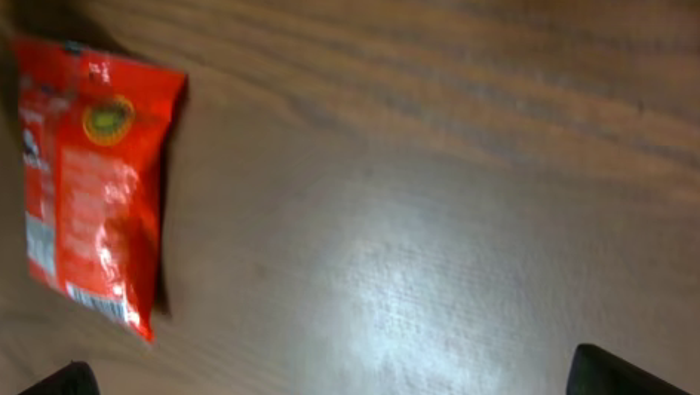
Q: Any idea how far point column 286, row 227 is from point column 289, row 337?
A: 3.2 cm
B: 1.5 cm
C: 6.5 cm
A: C
Q: What's the z-distance of point column 286, row 227 from the camera?
A: 13.3 cm
B: 6.9 cm
C: 25.5 cm
A: C
Q: farther from camera: point column 533, row 192 or point column 128, row 367?
A: point column 128, row 367
B: point column 533, row 192
A: A
Q: i need the depth for point column 413, row 180
A: 22.5 cm
B: 38.1 cm
C: 13.3 cm
A: A
Q: How much deeper does point column 289, row 337 sit in the image than point column 421, row 43?
A: 5.6 cm
B: 12.1 cm
C: 2.6 cm
D: 1.2 cm
A: A
Q: Tell me how far into the scene point column 86, row 235 sits, measured from the camera.
A: 26.3 cm
B: 13.4 cm
A: A
